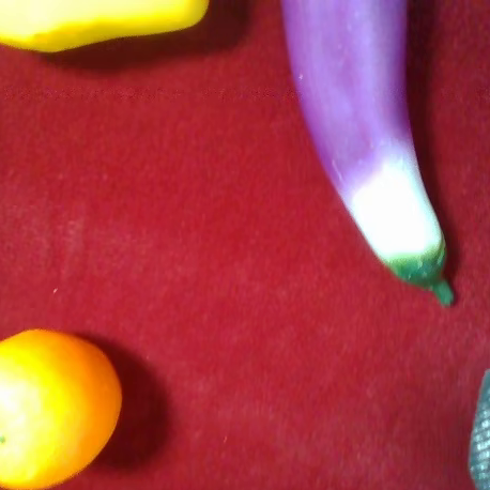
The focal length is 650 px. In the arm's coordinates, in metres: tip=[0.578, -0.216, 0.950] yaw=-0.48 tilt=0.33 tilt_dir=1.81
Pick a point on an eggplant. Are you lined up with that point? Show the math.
Eggplant: pixel (345, 43)
Going straight down, the gripper lands at: (288, 257)
Error right in the image ≈ 0.023 m
Error up in the image ≈ 0.092 m
Image right, in the arm's axes = (cos(yaw), sin(yaw)) = (cos(-0.48), sin(-0.48)) = (0.887, -0.462)
Image up, in the arm's axes = (-sin(yaw), cos(yaw)) = (0.462, 0.887)
Move = error right × image right + error up × image up = 0.023 × (0.887, -0.462) + 0.092 × (0.462, 0.887) = (0.063, 0.071) m
Target = tip + move = (0.578, -0.216) + (0.063, 0.071) = (0.641, -0.145) m
Distance to move = √(0.063² + 0.071²) = 0.095 m
Lined up (within 0.02 m)? 0.095 ≥ 0.02, so no
